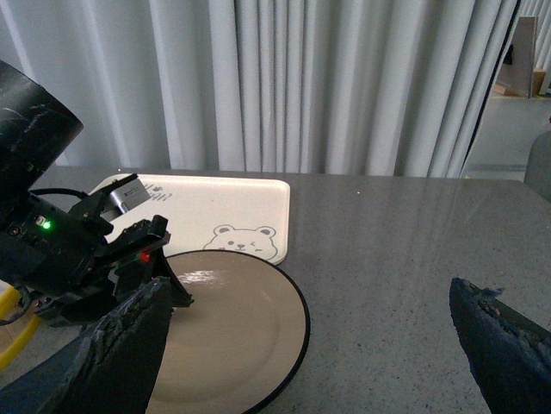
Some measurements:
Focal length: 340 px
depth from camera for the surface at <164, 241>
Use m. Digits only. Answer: 0.28
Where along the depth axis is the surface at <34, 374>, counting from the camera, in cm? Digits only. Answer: 6
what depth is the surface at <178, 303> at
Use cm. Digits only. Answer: 36
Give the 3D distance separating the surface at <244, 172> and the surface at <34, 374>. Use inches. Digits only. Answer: 28
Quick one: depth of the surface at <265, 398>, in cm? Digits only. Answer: 28
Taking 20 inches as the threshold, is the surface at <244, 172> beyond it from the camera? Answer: Yep
